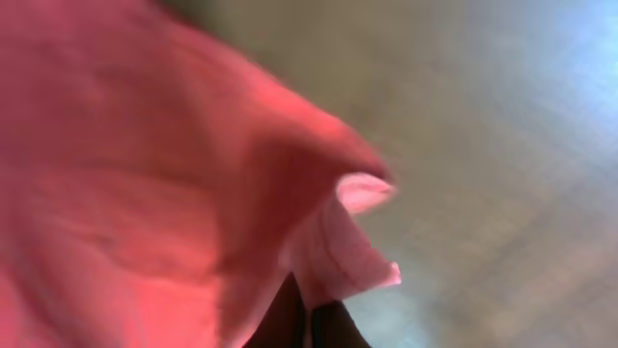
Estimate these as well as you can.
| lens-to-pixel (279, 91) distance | 149 millimeters |
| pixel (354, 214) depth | 166 millimeters |
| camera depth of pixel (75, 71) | 175 millimeters |
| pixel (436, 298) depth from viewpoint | 175 millimeters |
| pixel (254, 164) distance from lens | 171 millimeters |
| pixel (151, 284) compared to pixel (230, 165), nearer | pixel (230, 165) |
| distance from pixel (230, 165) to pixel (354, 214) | 73 millimeters |
